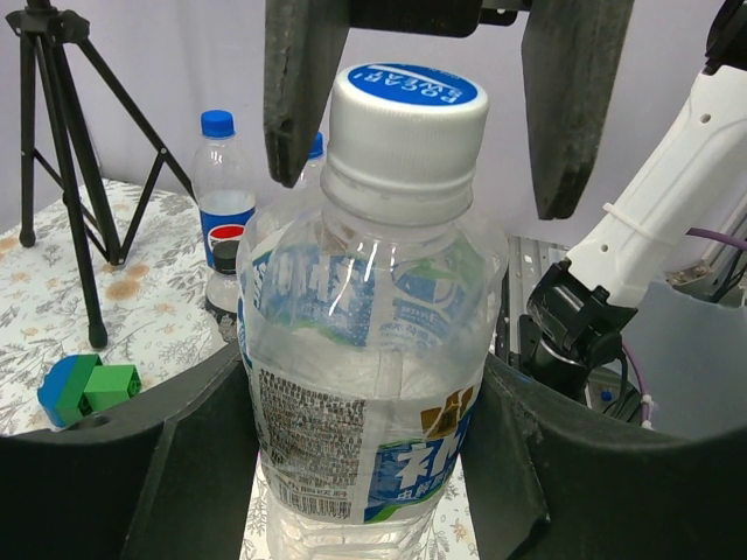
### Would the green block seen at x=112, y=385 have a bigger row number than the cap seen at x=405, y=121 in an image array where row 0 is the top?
yes

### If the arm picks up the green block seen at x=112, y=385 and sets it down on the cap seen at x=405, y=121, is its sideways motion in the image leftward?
no

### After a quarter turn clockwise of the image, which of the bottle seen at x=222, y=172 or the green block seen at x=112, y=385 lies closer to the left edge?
the green block

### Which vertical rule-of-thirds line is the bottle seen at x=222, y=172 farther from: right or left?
right

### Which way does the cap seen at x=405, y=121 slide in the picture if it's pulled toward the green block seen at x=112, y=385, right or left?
left

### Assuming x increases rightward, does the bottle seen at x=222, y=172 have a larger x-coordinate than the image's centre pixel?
no

